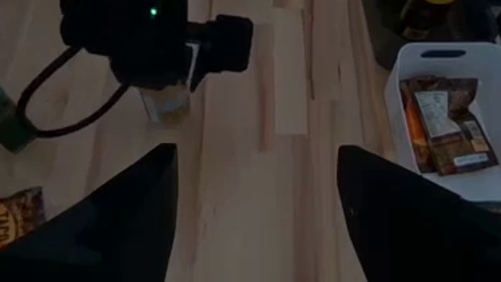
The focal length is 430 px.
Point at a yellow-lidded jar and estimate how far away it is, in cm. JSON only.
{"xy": [425, 10], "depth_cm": 56.7}
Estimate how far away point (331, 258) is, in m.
0.491
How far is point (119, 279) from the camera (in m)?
0.064
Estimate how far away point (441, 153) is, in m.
0.529
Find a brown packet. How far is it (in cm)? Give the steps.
Position in the image: (442, 96)
Endpoints: (441, 78), (465, 171)
Size in pixels = √((465 − 441)² + (171 − 78)²) = 96 px
Real size ≈ 12.2 cm
Depth = focal length × real size / size in pixels = 430 × 12.2 / 96 = 54.6 cm
